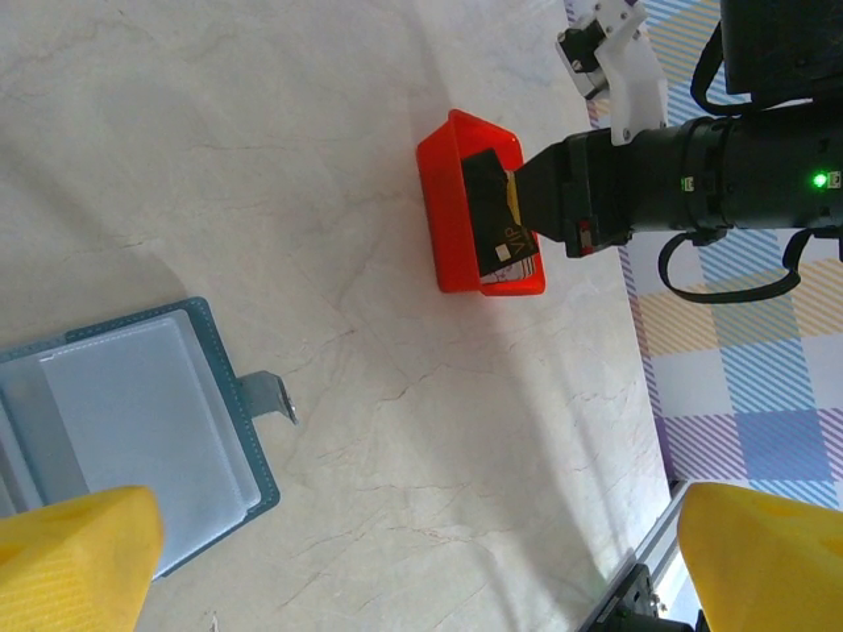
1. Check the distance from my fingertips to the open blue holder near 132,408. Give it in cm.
15.7 cm
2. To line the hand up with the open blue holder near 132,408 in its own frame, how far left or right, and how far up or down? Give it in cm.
11.2 cm left / 4.9 cm down
